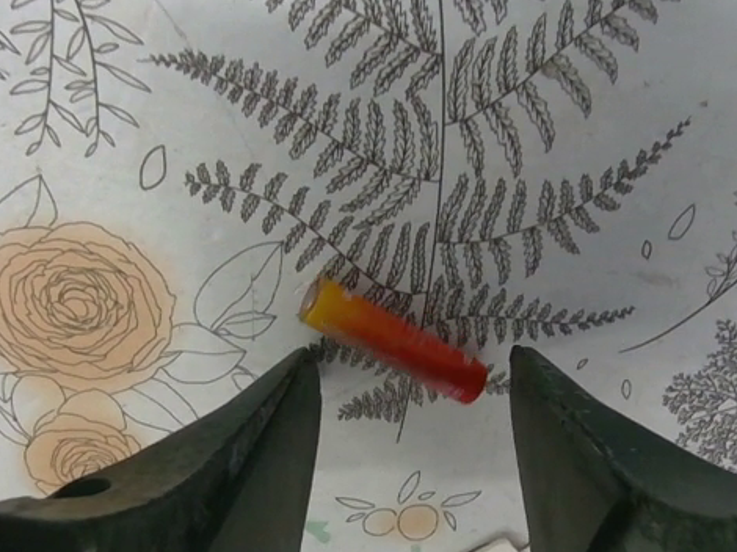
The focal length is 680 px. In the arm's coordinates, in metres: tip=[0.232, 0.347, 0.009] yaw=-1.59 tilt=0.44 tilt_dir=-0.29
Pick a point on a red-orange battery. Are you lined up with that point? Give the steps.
Red-orange battery: at (339, 312)
Where the gripper would land: (413, 360)
Error right in the picture ≈ -0.015 m
Error up in the picture ≈ 0.015 m
Picture right, in the arm's axes = (cos(yaw), sin(yaw)) = (cos(-1.59), sin(-1.59)) = (-0.019, -1.000)
Picture up, in the arm's axes = (-sin(yaw), cos(yaw)) = (1.000, -0.019)
Move = error right × picture right + error up × picture up = -0.015 × (-0.019, -1.000) + 0.015 × (1.000, -0.019) = (0.015, 0.015) m
New position = tip + move = (0.232, 0.347) + (0.015, 0.015) = (0.247, 0.362) m
Length of the move = √(0.015² + 0.015²) = 0.021 m
Lined up (within 0.02 m)? 0.021 ≥ 0.02, so no
